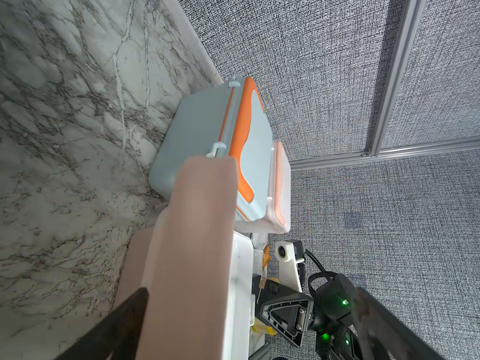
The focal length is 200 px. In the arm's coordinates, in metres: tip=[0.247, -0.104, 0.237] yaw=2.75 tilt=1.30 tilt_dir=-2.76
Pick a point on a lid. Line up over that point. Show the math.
Lid: pixel (251, 140)
Spot straight below the gripper: (7, 274)
Gap right in the image ≈ 0.182 m
Gap up in the image ≈ 0.174 m
Image right, in the arm's axes = (cos(yaw), sin(yaw)) = (cos(2.75), sin(2.75)) = (-0.924, 0.382)
Image up, in the arm's axes = (-sin(yaw), cos(yaw)) = (-0.382, -0.924)
Move = gap right × image right + gap up × image up = 0.182 × (-0.924, 0.382) + 0.174 × (-0.382, -0.924) = (-0.235, -0.091) m
Target = tip + move = (0.247, -0.104) + (-0.235, -0.091) = (0.012, -0.195) m
Length of the move = √((-0.235)² + (-0.091)²) = 0.252 m
Lined up before moving (within 0.02 m)? 0.252 ≥ 0.02, so no
